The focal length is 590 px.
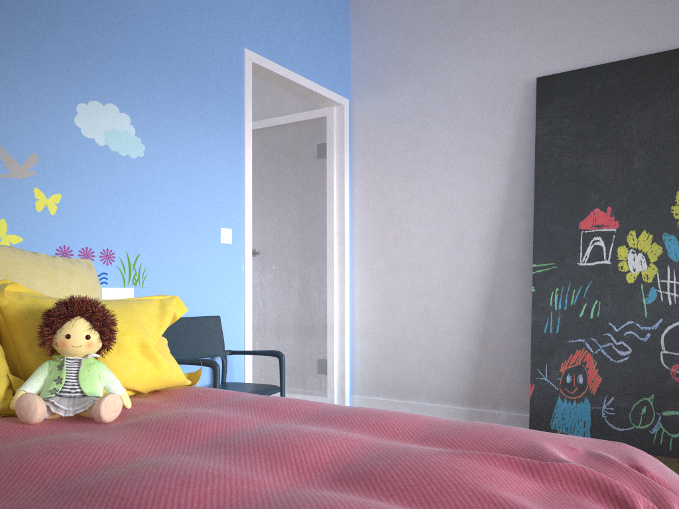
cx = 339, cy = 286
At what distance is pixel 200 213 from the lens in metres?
2.95

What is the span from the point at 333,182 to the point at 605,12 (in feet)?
6.15

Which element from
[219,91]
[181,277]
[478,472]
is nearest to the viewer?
[478,472]

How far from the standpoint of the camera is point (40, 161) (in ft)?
7.46

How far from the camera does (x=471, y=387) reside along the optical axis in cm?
358

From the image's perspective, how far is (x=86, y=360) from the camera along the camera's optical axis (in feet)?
5.05

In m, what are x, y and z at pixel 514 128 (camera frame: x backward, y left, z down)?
(-3.45, -1.03, -0.93)

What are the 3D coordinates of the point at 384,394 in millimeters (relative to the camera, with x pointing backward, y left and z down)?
(-3923, -299, 721)

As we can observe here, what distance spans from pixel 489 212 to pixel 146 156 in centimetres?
198

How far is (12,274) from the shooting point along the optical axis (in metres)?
1.84

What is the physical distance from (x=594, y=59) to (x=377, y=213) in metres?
1.56

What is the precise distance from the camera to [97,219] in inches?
97.3

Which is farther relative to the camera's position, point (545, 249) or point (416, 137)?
point (416, 137)

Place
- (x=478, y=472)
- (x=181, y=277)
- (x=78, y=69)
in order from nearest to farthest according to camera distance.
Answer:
(x=478, y=472)
(x=78, y=69)
(x=181, y=277)

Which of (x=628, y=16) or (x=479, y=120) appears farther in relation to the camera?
(x=479, y=120)

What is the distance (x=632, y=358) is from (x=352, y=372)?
1801mm

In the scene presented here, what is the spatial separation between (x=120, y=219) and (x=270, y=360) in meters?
1.98

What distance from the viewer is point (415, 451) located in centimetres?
114

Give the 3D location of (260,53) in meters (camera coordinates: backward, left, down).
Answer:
(-3.33, 0.45, -1.33)

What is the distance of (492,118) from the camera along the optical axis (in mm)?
3525

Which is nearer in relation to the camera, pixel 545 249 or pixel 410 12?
pixel 545 249

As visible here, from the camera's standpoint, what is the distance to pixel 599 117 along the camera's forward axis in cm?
313

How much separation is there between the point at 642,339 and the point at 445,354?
45.5 inches
